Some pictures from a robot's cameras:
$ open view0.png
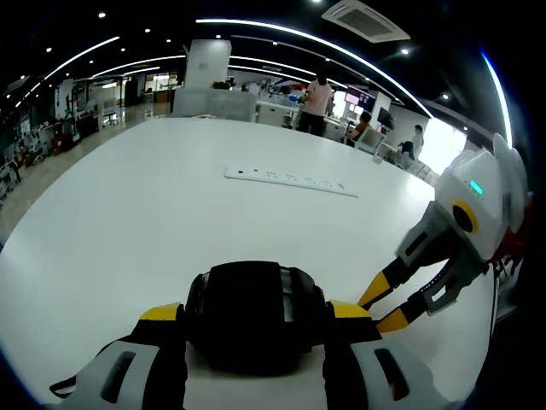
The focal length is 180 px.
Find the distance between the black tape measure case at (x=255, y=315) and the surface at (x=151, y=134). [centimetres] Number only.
62.1
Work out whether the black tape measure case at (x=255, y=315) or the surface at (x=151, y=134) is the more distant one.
surface at (x=151, y=134)
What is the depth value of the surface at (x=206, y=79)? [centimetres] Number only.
340.1
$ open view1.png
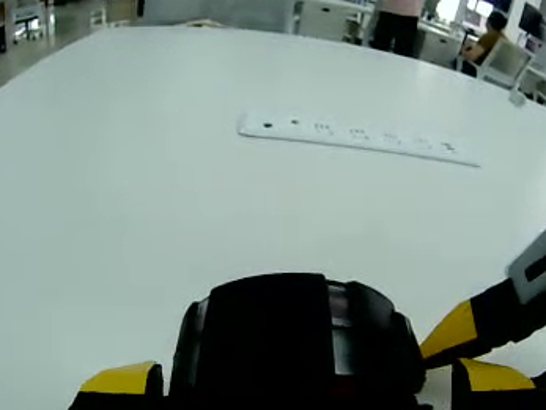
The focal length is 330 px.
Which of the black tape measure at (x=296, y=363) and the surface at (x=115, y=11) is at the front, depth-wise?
black tape measure at (x=296, y=363)
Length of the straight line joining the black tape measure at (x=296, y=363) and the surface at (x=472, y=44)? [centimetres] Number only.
357.1
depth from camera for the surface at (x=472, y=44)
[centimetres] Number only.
259.5
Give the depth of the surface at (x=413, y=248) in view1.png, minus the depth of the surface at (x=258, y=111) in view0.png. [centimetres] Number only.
-252.2
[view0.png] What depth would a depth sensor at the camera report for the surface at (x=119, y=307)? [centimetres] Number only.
11.0
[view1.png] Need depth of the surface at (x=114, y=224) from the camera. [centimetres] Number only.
21.6
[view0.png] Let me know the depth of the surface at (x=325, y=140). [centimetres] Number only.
82.8
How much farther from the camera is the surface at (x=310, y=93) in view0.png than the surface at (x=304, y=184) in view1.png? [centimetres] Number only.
196.7
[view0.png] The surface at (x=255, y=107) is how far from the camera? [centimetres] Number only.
86.5
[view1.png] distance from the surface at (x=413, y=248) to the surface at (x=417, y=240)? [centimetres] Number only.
1.1
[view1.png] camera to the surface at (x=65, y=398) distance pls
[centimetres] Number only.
12.1
